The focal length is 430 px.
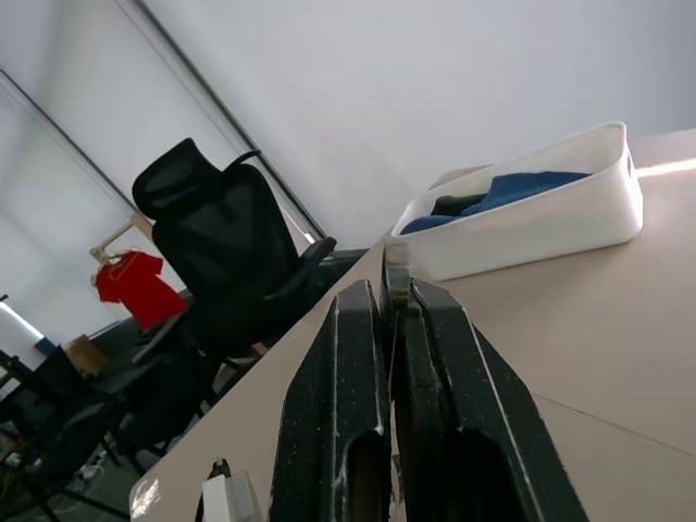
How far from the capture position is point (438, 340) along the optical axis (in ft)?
0.225

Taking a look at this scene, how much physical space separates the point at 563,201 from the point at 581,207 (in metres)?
0.017

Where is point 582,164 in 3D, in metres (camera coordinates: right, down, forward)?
(0.250, -0.100, 0.445)

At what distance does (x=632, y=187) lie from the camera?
391 mm

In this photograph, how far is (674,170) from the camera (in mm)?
458

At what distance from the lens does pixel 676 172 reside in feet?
1.490

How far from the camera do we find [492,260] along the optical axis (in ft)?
1.603

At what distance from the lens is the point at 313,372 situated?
6.8 centimetres

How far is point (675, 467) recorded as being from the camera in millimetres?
252

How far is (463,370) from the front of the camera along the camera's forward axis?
64 mm

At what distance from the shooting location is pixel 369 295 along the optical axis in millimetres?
84

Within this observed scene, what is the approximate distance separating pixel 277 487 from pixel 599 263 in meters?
0.446

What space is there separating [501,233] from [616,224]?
0.103 metres

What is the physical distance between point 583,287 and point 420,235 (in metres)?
0.176

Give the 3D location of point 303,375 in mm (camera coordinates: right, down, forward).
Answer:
(-6, 18, 68)

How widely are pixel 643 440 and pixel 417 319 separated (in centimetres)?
28.8

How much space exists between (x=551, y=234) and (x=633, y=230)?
0.235ft

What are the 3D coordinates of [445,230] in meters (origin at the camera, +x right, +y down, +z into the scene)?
(0.114, -0.034, 0.477)
